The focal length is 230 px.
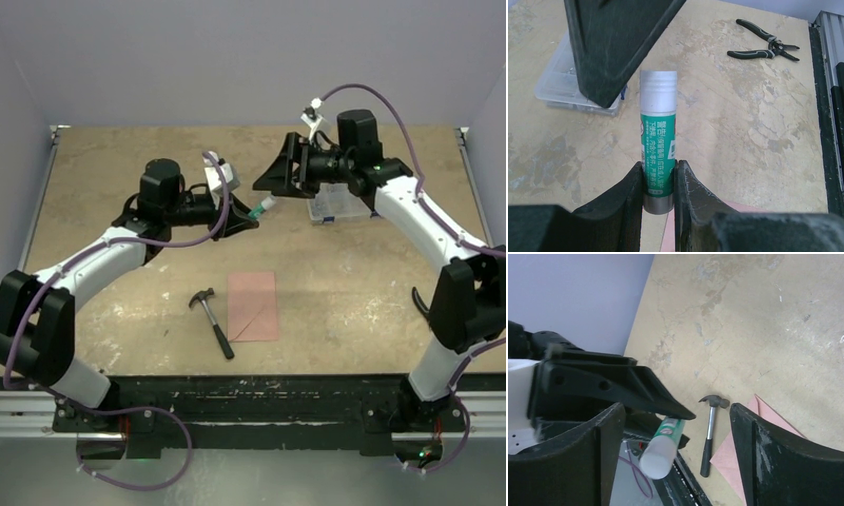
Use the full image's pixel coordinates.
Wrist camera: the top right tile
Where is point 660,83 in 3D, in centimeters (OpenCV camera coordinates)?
(-0.8, -2.1, 11.2)

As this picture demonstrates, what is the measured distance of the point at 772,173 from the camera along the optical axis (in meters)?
0.365

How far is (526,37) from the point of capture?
0.474 meters

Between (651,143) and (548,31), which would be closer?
(651,143)

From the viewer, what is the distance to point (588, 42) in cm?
7.6

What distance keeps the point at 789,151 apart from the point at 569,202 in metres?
0.361

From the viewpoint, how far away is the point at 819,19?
609mm

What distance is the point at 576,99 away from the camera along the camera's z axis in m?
0.360

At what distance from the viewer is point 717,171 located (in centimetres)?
35.9

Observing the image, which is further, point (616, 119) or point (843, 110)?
point (843, 110)

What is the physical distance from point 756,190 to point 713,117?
142mm

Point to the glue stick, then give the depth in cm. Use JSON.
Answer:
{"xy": [658, 141], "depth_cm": 11.9}

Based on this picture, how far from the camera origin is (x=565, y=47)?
41.2 cm

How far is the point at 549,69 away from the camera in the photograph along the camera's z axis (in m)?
0.380

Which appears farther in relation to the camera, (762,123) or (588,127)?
(762,123)

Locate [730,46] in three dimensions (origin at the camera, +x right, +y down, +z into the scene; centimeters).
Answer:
(12.4, -18.1, 51.5)

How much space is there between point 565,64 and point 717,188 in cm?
33.0

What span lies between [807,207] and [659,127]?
1.094 ft
